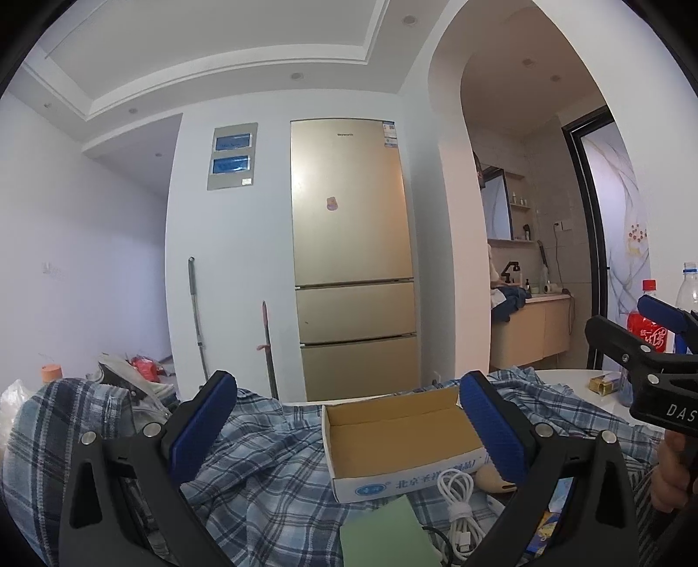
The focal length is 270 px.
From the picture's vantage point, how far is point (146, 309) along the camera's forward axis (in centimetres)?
271.1

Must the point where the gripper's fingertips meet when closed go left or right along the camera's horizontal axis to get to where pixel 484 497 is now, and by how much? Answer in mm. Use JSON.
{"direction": "right", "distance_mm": 142}

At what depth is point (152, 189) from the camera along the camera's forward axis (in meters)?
2.754

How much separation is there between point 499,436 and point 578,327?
7.209 ft

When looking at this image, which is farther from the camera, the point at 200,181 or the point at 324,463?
the point at 200,181

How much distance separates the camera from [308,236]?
3.687ft

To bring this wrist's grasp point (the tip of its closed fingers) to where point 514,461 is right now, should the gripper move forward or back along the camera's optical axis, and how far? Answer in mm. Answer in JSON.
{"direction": "back", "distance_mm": 71}

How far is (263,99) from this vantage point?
155.0cm

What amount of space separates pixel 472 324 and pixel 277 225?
4.210ft

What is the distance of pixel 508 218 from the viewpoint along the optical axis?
5.993ft

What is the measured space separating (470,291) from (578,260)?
1.135 meters

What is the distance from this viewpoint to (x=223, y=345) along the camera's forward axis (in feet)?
5.148

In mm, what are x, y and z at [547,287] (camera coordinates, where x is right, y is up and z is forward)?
(1525, 56, 1653)

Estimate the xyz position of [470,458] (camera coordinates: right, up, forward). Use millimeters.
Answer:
(133, -180, 233)

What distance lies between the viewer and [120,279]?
2254 mm

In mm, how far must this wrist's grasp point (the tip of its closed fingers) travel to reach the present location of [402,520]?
156

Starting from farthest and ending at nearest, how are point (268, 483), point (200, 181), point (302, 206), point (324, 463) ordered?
point (200, 181) → point (302, 206) → point (324, 463) → point (268, 483)

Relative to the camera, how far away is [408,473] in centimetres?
22.3

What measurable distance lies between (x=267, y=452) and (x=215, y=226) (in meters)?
1.598

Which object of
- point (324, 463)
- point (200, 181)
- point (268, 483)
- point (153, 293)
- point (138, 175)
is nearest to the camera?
point (268, 483)

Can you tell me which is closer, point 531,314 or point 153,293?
point 531,314

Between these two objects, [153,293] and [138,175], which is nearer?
[138,175]

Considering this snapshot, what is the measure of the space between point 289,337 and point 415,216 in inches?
45.12

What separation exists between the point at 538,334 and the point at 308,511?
1.716 meters

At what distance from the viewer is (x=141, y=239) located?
2.643 meters

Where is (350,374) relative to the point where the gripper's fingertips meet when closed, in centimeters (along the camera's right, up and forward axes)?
(0.5, -32.2, 103.0)

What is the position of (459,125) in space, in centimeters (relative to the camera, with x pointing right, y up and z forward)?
(66.7, 102.1, 129.0)
